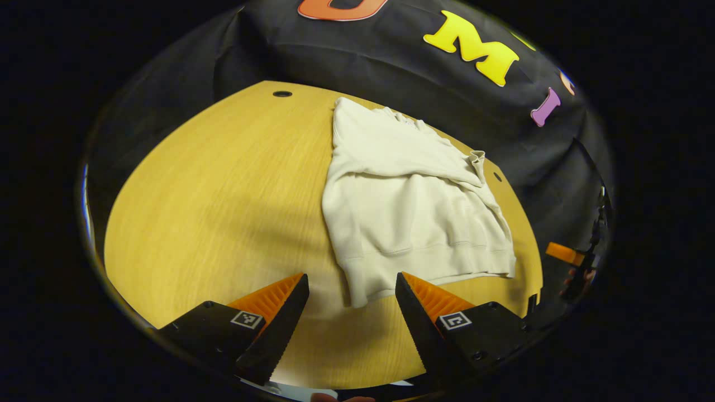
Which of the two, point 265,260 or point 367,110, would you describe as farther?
point 367,110

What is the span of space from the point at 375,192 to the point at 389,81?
18.49 inches

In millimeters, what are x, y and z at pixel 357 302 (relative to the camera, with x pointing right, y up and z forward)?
(0, -102, 142)

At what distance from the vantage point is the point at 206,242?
5.03 inches

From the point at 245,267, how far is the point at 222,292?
0.039 metres

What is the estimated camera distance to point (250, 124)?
24.8 cm

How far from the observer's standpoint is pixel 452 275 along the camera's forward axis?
0.189 m

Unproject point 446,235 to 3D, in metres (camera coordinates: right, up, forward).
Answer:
(0.123, -0.048, 0.220)

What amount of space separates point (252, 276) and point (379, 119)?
0.415 m

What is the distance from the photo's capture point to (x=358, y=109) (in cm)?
35.1

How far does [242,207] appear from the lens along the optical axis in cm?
16.5

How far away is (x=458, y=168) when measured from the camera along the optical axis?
340mm

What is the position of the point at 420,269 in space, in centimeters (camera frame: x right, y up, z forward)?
(7.3, -8.3, 18.2)

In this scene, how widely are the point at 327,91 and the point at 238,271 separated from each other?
22.92 inches

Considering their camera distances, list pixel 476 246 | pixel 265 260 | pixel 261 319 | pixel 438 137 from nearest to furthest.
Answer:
pixel 261 319, pixel 265 260, pixel 476 246, pixel 438 137

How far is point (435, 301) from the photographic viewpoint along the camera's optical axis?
9.3 centimetres

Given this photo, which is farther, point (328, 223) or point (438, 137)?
point (438, 137)

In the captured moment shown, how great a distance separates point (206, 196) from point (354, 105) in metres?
0.358

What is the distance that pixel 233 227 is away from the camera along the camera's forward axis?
0.149 metres

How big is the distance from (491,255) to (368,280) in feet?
0.760

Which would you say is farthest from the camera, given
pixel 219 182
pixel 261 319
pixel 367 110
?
pixel 367 110

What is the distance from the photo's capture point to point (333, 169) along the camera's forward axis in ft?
0.768

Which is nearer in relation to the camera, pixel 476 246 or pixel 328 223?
pixel 328 223
